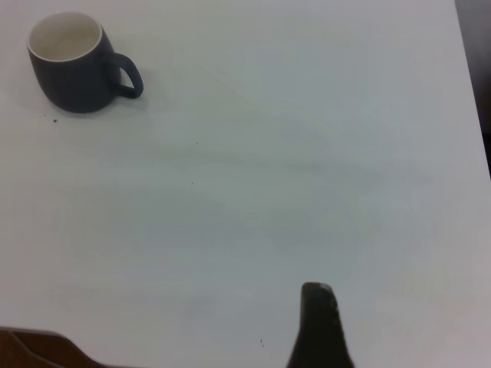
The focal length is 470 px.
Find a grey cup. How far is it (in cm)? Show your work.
Location: (77, 61)
Endpoints: (35, 75), (113, 50)
Size in the image = √((113 - 35)² + (75 - 50)²) = 82 px
True size ≈ 9.1 cm
Depth = focal length × true size / size in the image = 470 × 9.1 / 82 = 52.2 cm
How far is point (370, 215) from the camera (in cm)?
51.8
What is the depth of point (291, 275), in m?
0.483
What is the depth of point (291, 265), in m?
0.488
